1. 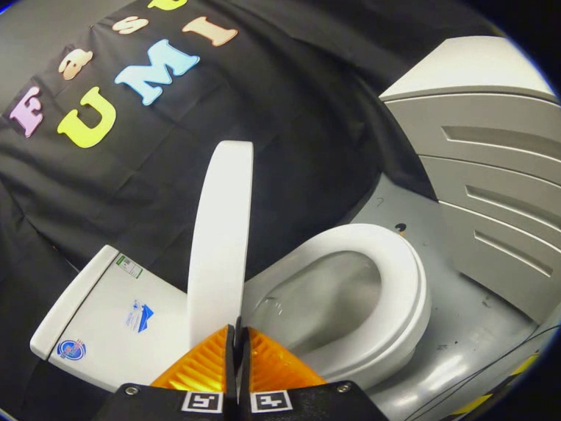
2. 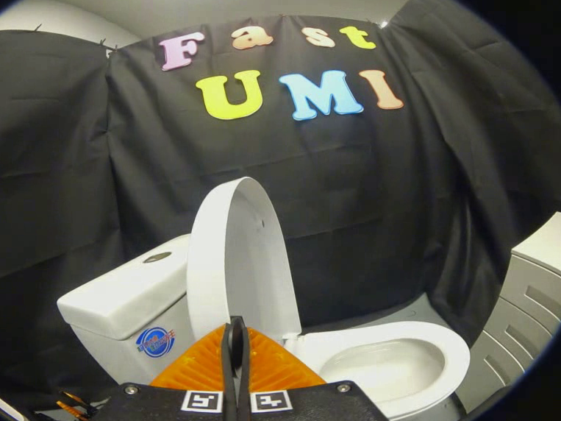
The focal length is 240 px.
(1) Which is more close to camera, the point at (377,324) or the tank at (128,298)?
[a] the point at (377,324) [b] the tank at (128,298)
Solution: b
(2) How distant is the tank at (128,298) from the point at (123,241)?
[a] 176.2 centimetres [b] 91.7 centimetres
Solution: b
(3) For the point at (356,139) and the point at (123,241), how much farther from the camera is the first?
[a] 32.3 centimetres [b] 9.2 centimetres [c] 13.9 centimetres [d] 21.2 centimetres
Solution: d
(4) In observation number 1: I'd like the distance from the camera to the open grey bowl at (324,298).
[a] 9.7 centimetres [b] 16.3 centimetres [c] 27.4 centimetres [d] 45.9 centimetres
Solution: d
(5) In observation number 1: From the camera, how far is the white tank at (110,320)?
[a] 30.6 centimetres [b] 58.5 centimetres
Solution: a
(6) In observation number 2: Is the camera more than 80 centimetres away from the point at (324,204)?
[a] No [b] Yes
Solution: b
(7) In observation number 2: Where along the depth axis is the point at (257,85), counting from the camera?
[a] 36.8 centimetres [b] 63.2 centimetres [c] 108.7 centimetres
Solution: c
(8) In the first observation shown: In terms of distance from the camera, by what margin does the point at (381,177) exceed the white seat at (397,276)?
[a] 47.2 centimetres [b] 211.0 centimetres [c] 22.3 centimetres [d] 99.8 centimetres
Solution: d
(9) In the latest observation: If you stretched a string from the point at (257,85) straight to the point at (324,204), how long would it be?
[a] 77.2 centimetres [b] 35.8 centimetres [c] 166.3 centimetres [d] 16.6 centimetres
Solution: a
